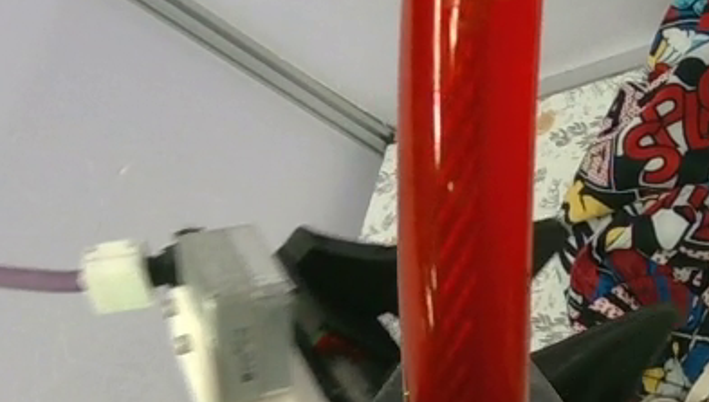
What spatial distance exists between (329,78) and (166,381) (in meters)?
0.405

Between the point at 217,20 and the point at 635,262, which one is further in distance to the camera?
the point at 217,20

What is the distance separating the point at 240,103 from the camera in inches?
38.52

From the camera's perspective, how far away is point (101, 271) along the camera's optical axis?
0.253 m

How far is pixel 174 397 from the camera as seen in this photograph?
0.877 meters

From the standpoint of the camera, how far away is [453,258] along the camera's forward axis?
0.076 m

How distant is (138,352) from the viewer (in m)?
0.865

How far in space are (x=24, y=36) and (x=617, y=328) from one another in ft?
2.441

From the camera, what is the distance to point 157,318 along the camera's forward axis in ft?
2.889

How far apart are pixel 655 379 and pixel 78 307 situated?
1.906ft

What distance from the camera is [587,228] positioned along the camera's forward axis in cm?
64.3

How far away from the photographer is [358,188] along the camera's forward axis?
3.473ft

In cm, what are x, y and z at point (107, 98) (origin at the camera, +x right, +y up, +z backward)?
(-25.6, 10.6, -88.8)

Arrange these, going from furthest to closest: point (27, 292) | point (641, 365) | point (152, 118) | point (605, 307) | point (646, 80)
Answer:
point (152, 118), point (27, 292), point (646, 80), point (605, 307), point (641, 365)

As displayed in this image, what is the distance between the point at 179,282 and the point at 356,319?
0.275ft

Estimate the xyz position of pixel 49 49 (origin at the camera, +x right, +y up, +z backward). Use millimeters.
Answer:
(-303, 150, -862)

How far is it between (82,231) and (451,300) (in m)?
0.826

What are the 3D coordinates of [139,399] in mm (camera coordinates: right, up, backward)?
(-225, -213, -856)

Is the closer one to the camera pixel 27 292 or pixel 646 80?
pixel 646 80

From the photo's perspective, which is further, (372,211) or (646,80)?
(372,211)

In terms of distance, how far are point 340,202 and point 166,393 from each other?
0.325m

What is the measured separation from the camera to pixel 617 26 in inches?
28.94

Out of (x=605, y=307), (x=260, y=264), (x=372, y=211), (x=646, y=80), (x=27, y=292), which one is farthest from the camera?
(x=372, y=211)
